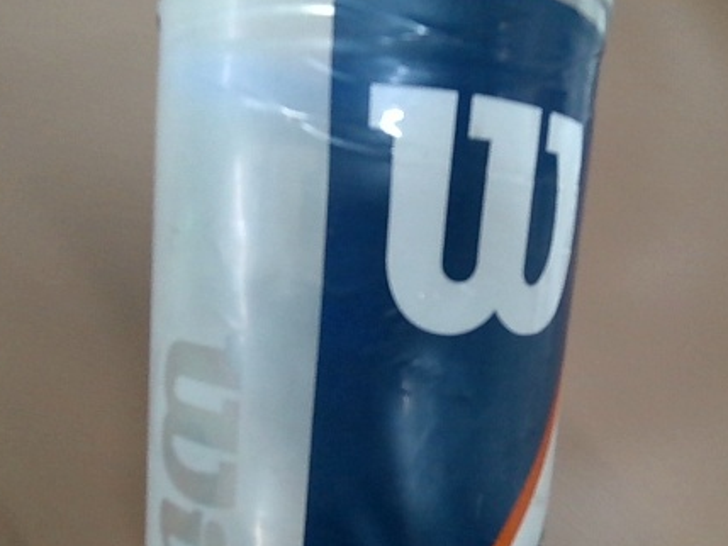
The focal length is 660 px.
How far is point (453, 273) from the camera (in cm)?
9.7
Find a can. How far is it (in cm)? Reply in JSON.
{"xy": [375, 109], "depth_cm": 9.1}
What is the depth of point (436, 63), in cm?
9.1
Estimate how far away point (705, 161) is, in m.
0.295
